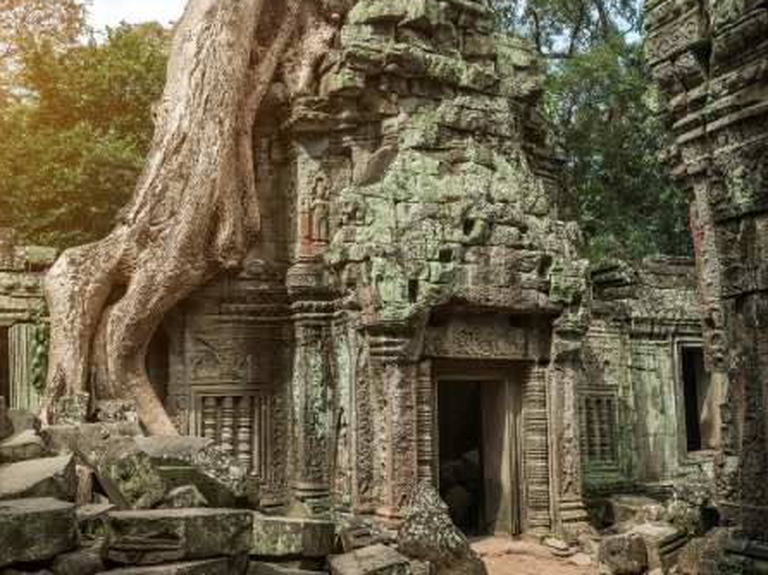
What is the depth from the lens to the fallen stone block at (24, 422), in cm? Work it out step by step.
Opposite edges: (9, 419), (40, 420)
True size parallel to the image plane ≈ 25.2 cm
Apparent size = sqrt((40 - 9)^2 + (420 - 419)^2) = 31 px
Focal length ≈ 810 px
Depth = focal length * true size / apparent size = 810 * 25.2 / 31 = 658.5 cm
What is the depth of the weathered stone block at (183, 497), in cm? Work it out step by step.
Opposite edges: (164, 501), (208, 501)
True size parallel to the image plane ≈ 28.7 cm
Apparent size = 208 - 164 = 44 px
Depth = focal length * true size / apparent size = 810 * 28.7 / 44 = 528.3 cm
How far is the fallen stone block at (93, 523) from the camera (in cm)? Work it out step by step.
Opposite edges: (77, 510), (113, 510)
True size parallel to the image plane ≈ 22.6 cm
Apparent size = 113 - 77 = 36 px
Depth = focal length * true size / apparent size = 810 * 22.6 / 36 = 508.5 cm
